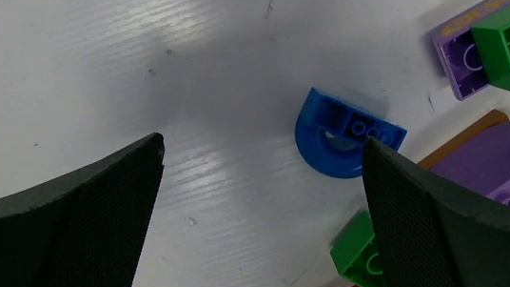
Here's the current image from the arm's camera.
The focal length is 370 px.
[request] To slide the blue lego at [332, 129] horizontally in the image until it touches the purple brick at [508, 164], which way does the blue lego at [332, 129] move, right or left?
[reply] right
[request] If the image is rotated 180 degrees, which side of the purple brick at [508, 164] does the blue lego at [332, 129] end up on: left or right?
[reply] right
